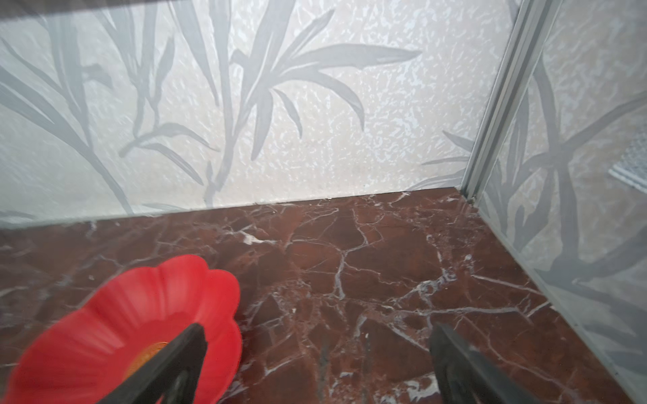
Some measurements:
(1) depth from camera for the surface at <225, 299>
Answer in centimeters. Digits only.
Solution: 29.6
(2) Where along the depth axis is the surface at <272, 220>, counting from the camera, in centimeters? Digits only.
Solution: 47.1
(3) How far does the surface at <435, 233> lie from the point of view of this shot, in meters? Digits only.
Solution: 0.406
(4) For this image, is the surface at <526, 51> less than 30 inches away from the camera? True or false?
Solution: true
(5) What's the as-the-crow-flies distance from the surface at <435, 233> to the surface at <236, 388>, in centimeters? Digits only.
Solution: 36.7
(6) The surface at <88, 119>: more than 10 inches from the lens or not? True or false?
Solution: true
